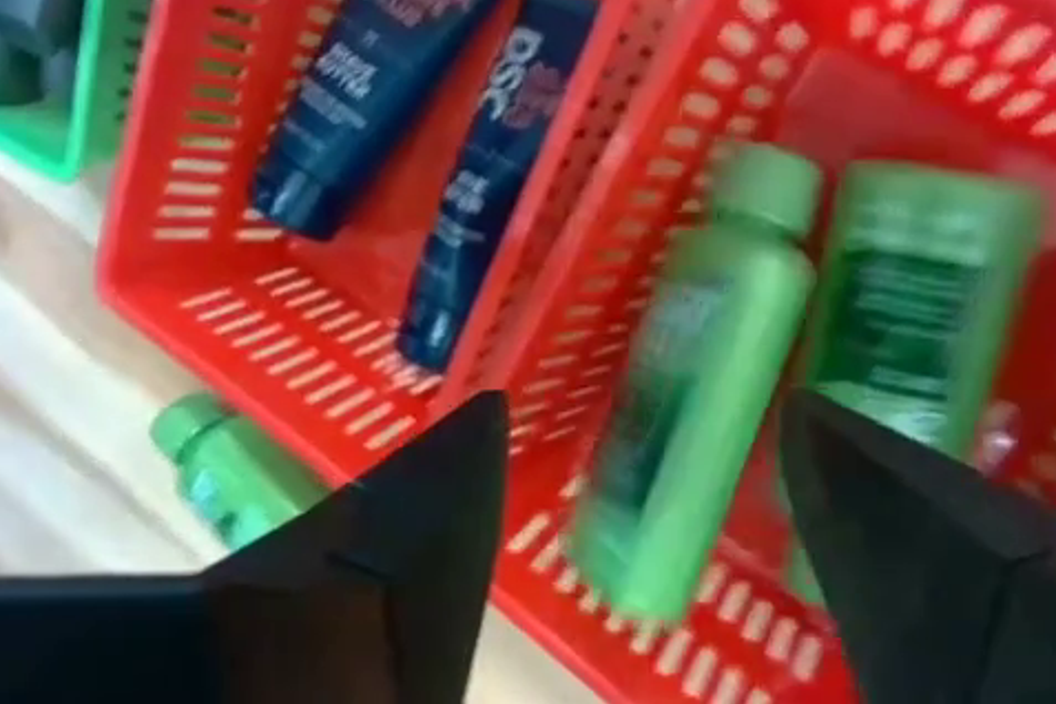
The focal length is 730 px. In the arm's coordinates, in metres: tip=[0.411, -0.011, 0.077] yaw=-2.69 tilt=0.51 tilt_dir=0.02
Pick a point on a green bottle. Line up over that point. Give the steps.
Green bottle: at (713, 342)
Going straight down, the gripper lands at: (732, 373)
Error right in the picture ≈ -0.004 m
Error up in the picture ≈ 0.005 m
Picture right, in the arm's axes = (cos(yaw), sin(yaw)) = (cos(-2.69), sin(-2.69)) = (-0.900, -0.436)
Picture up, in the arm's axes = (-sin(yaw), cos(yaw)) = (0.436, -0.900)
Move = error right × picture right + error up × picture up = -0.004 × (-0.900, -0.436) + 0.005 × (0.436, -0.900) = (0.006, -0.003) m
New position = tip + move = (0.411, -0.011) + (0.006, -0.003) = (0.417, -0.014) m
Length of the move = √(0.006² + (-0.003)²) = 0.007 m
Lined up before moving (within 0.02 m)? 0.007 < 0.02, so yes
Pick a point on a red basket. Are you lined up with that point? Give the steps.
Red basket: at (875, 40)
Going straight down, the gripper lands at: (732, 373)
Error right in the picture ≈ 0.021 m
Error up in the picture ≈ 0.068 m
Picture right, in the arm's axes = (cos(yaw), sin(yaw)) = (cos(-2.69), sin(-2.69)) = (-0.900, -0.436)
Picture up, in the arm's axes = (-sin(yaw), cos(yaw)) = (0.436, -0.900)
Move = error right × picture right + error up × picture up = 0.021 × (-0.900, -0.436) + 0.068 × (0.436, -0.900) = (0.011, -0.070) m
New position = tip + move = (0.411, -0.011) + (0.011, -0.070) = (0.422, -0.081) m
Length of the move = √(0.011² + (-0.070)²) = 0.071 m
Lined up (within 0.02 m)? 0.071 ≥ 0.02, so no
